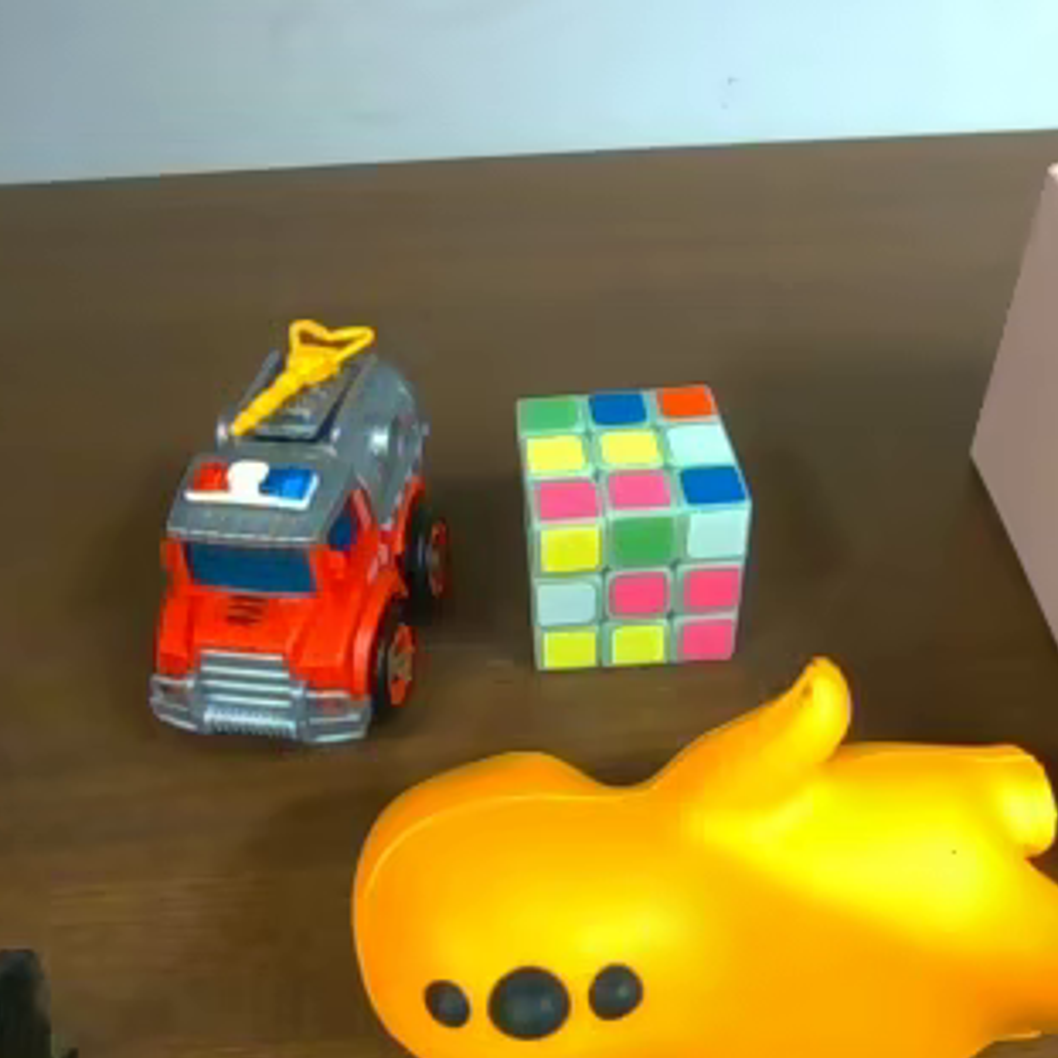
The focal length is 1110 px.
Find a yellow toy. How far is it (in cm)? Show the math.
Location: (767, 923)
Opposite edges: (428, 782), (1039, 1031)
Size in pixels = √((1039 - 428)² + (1031 - 782)²) = 660 px
Real size ≈ 12.2 cm
Distance = focal length · real size / size in pixels = 1110 · 12.2 / 660 = 20.5 cm
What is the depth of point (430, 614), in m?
0.332
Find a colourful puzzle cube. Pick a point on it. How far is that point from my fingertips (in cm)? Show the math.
Where the fingertips would meet: pixel (589, 1007), depth ≈ 9.5 cm
Colourful puzzle cube: pixel (631, 464), depth ≈ 28.9 cm
Ahead = object depth - fingertip depth = 28.9 - 9.5 = 19.4 cm
Right of the fingertips ≈ 0.9 cm
Down from the fingertips ≈ -7.3 cm
Distance = √(ahead² + right² + down²) = √(19.4² + 0.9² + (-7.3)²) = 20.7 cm
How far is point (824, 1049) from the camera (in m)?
0.203
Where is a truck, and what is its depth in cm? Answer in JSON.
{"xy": [304, 529], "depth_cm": 25.8}
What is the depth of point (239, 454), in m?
0.270
